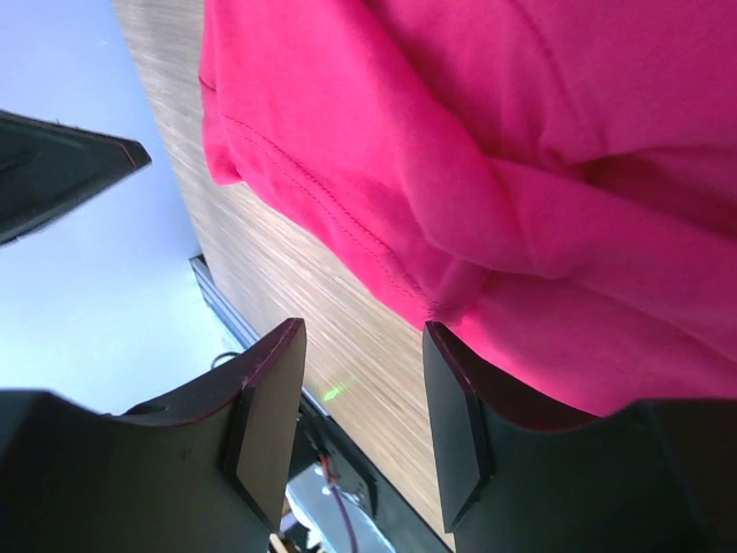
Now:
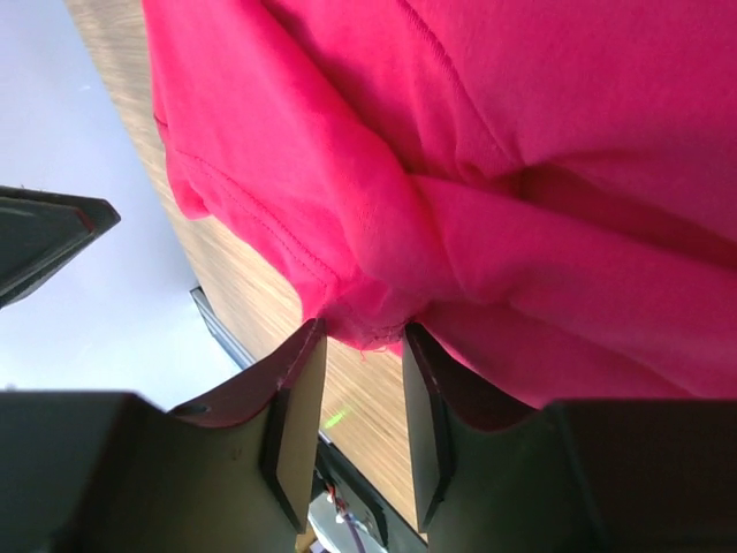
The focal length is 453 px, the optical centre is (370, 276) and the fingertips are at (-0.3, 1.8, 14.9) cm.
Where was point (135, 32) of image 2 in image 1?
out of view
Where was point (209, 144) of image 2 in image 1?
[258, 111]
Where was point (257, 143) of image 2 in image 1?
[315, 116]
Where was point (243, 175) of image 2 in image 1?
[292, 145]
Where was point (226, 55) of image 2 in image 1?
[294, 29]
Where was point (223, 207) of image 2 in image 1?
[266, 175]
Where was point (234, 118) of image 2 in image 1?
[291, 87]
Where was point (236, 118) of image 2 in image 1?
[295, 89]
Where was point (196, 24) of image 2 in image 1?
out of view
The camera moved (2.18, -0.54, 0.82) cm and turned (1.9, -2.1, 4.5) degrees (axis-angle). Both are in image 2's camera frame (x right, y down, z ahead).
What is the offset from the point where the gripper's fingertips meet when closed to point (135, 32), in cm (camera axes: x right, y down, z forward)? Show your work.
Match in image 1: out of view, so can't triangulate
Depth by eye: about 25.5 cm
Right of the camera: about -13.4 cm
Down from the camera: about -13.9 cm
Offset = (right, down, depth) - fingertips = (-13.4, -13.9, 25.5) - (-0.3, 1.8, 14.9) = (-13.1, -15.7, 10.6) cm
Between the fingers? no
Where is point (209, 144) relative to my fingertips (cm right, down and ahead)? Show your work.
Match in image 1: (258, 111)
Lens distortion: small
Without the rotation = (258, 111) rotated by (-1.9, 2.1, -4.5) degrees = (265, 138)
Parallax in x = 265 - 209 = 56 px
Pixels from centre = 265 - 370 = -105 px
Depth = (focal length * move right - pixels from centre * move ahead) / parallax = (453 * 2.18 - (-105) * 0.82) / 56 = (987.54 - (-86.1)) / 56 = 1073.64 / 56 = 19.2 cm
Right of the camera = (x - centre x) * depth / focal length = (209 - 370) * 19.2 / 453 = -6.8 cm
Down from the camera = (y - centre y) * depth / focal length = (144 - 276) * 19.2 / 453 = -5.6 cm
Offset = (right, down, depth) - fingertips = (-6.8, -5.6, 19.2) - (-0.3, 1.8, 14.9) = (-6.5, -7.4, 4.3) cm
Between the fingers? no
